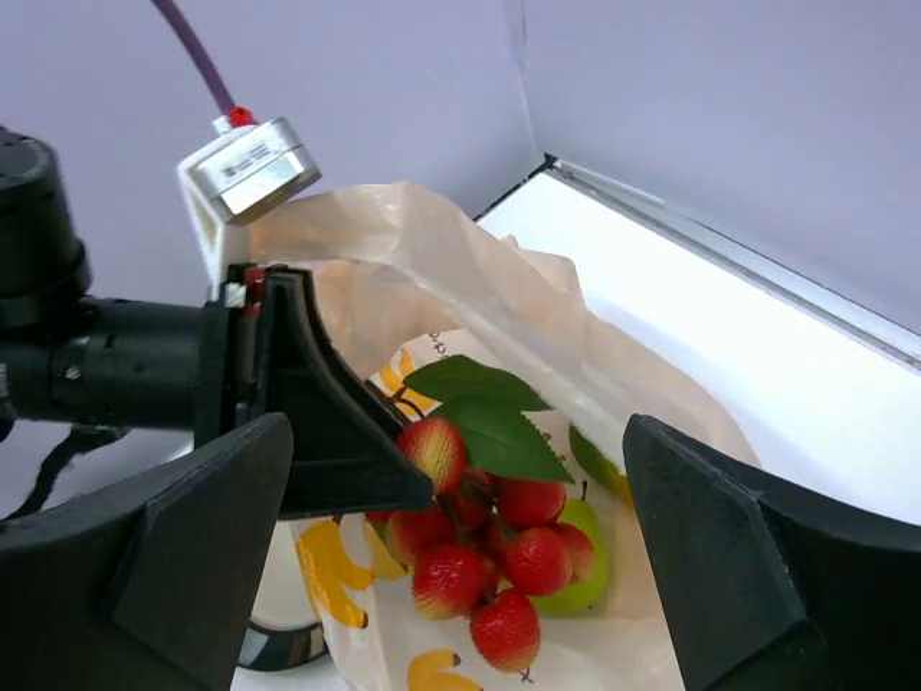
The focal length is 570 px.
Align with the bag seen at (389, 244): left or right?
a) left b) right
a) left
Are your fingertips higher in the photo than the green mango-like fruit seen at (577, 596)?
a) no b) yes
b) yes
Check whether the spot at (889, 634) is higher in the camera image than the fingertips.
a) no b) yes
a) no
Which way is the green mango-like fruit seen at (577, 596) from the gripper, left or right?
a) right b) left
a) right
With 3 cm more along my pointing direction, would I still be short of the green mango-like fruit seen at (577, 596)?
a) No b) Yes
b) Yes
